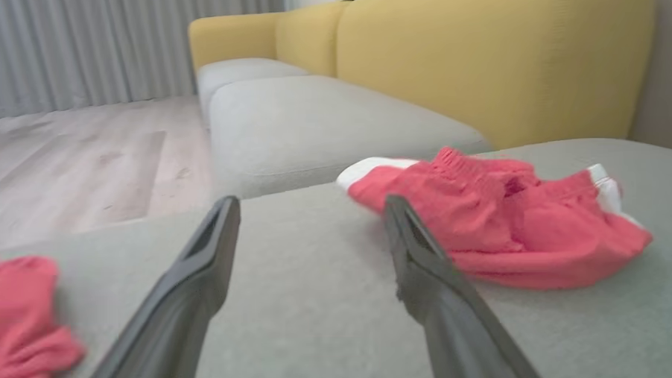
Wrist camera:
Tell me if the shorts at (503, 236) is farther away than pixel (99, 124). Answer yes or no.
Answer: No
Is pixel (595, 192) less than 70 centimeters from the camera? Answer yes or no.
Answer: Yes
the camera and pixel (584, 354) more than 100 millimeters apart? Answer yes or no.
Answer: Yes
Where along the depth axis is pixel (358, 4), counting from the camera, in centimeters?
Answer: 146.3 centimeters
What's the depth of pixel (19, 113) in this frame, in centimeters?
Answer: 288.5 centimeters
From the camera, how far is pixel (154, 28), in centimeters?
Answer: 306.5 centimeters
